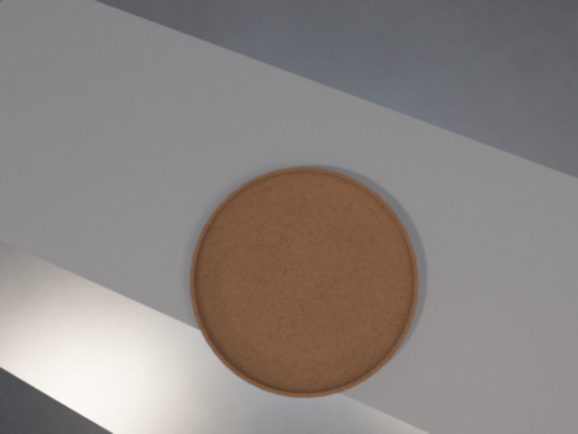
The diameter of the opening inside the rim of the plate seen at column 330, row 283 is 0.18 meters.
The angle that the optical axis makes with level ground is 81°.
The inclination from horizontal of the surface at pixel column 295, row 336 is 0°.
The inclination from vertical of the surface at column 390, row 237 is 66°.
